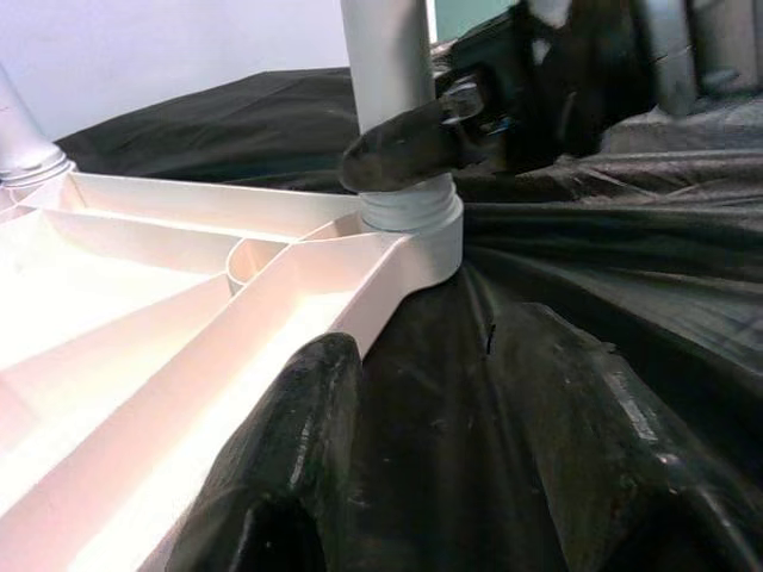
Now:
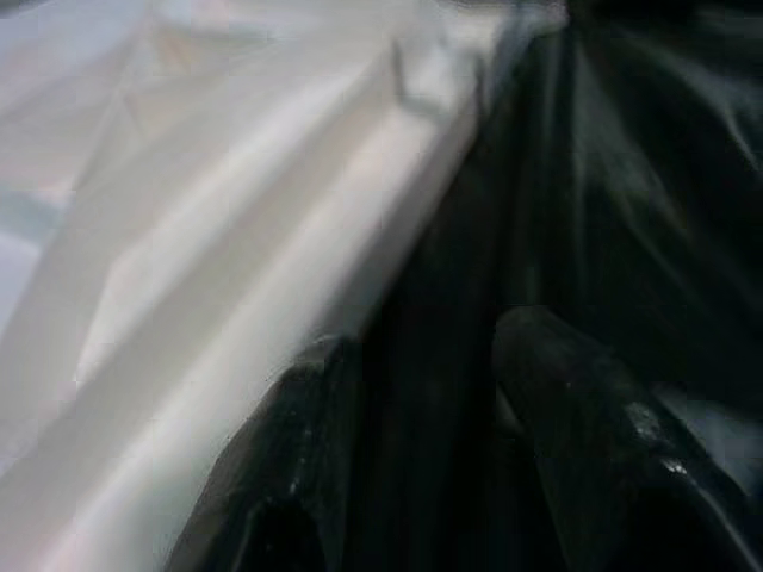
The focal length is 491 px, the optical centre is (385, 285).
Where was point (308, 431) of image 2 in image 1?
on the gripper
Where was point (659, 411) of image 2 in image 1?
on the gripper
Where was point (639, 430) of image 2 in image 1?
on the gripper
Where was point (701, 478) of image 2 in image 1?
on the gripper
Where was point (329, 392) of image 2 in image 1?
on the gripper
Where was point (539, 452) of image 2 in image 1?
on the gripper
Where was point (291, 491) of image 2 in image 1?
on the gripper
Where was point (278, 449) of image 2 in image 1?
on the gripper
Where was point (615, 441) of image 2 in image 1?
on the gripper
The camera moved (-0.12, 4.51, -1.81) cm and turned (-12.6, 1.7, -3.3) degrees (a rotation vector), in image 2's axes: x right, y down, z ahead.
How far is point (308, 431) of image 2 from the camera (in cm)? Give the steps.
Same point in image 1: it moves with the camera, so can't triangulate
Depth by eye: about 6.6 cm
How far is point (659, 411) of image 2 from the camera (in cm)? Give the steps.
Same point in image 1: it moves with the camera, so can't triangulate
Depth by eye: about 6.3 cm
